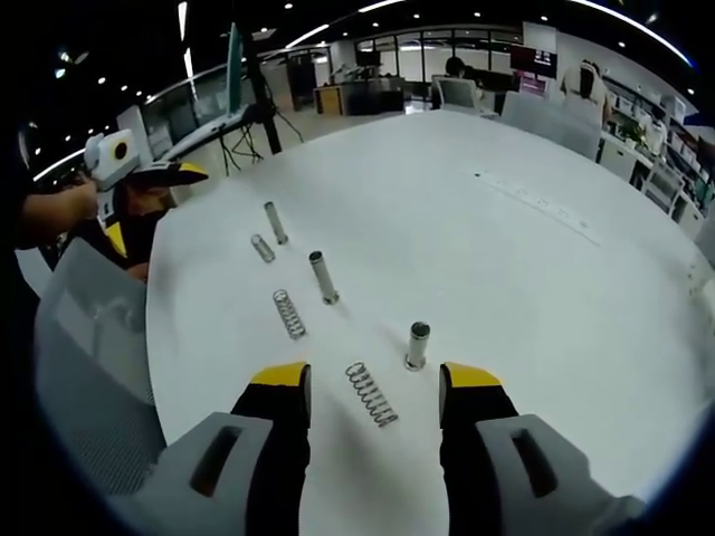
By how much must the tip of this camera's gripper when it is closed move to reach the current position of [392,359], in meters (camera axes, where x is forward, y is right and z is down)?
(0.053, 0.017, 0.015)

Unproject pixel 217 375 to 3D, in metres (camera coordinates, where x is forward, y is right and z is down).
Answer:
(0.172, -0.140, 0.106)

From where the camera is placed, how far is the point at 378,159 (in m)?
0.47

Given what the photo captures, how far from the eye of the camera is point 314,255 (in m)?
0.19

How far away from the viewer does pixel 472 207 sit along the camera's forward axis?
0.32 metres

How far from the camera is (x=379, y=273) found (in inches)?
9.63

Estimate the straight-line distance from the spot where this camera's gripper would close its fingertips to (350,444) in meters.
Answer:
0.07

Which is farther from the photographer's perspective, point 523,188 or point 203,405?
point 523,188

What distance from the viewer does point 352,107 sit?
13.708ft

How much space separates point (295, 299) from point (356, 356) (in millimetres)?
88

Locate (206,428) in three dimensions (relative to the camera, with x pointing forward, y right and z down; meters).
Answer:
(0.048, -0.051, 0.052)

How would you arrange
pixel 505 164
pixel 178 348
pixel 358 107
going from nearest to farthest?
pixel 178 348 → pixel 505 164 → pixel 358 107

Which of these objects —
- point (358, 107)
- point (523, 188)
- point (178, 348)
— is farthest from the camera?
point (358, 107)

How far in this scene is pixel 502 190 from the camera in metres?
0.35

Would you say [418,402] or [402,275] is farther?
[402,275]

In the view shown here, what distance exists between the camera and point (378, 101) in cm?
415.1

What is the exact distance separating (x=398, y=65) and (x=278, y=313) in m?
6.54

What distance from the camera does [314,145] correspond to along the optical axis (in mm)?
592

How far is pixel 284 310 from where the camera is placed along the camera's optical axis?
8.50 inches

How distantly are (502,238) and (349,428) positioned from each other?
0.27 metres

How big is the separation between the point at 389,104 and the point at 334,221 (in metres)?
5.19

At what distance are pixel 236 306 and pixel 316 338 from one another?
105mm

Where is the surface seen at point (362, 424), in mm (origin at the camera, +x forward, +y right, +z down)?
(143, -3, 117)

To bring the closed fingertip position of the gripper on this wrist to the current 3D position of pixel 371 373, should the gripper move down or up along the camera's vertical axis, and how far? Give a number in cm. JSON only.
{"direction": "down", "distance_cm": 2.4}

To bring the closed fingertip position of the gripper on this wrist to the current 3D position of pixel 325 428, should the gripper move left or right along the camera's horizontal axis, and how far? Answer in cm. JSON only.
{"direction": "left", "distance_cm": 3.4}

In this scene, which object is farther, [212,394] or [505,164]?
[505,164]

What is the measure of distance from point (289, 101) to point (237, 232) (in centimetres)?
618.8
